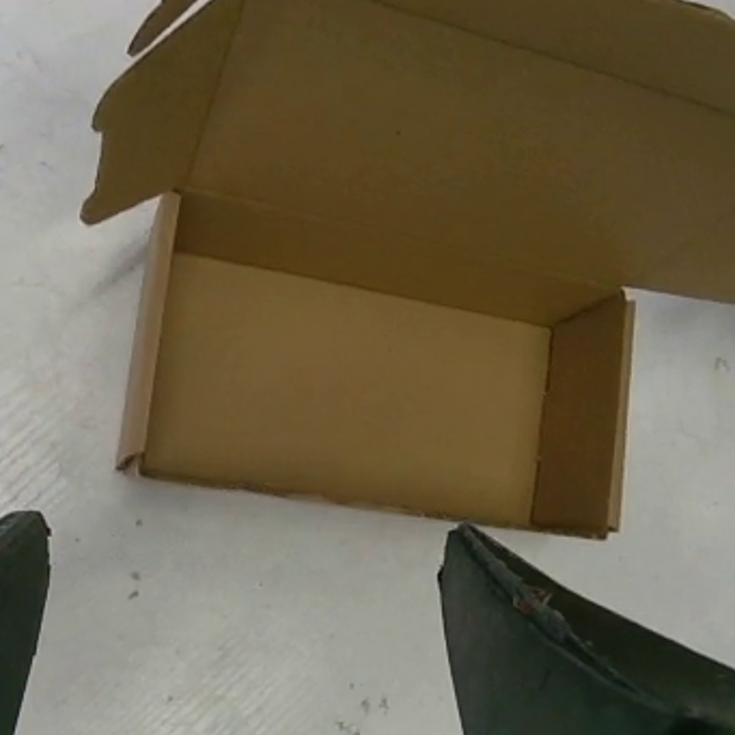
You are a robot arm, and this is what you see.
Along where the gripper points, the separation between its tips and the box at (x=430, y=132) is 13.2 cm.
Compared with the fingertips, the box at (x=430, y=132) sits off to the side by 4.7 cm to the right.
